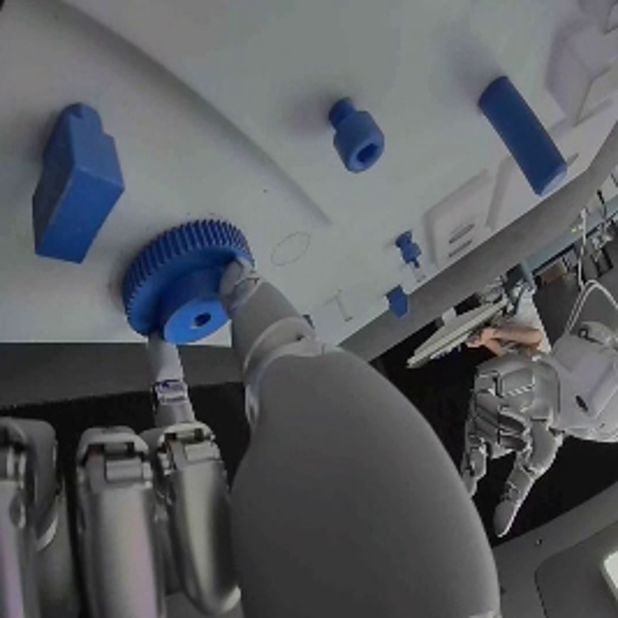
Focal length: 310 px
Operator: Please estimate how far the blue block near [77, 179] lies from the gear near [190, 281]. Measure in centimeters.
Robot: 6.8 cm.
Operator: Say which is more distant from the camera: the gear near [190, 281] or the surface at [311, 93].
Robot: The gear near [190, 281].
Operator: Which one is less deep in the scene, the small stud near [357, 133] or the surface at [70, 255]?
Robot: The surface at [70, 255].
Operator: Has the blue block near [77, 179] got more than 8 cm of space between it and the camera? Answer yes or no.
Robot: No.
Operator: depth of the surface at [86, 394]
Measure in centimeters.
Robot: 17.5 cm.
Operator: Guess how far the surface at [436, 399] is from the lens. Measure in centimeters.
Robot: 291.1 cm.
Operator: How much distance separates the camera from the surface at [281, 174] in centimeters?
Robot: 11.8 cm.
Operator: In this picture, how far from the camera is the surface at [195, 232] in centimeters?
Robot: 11.1 cm.
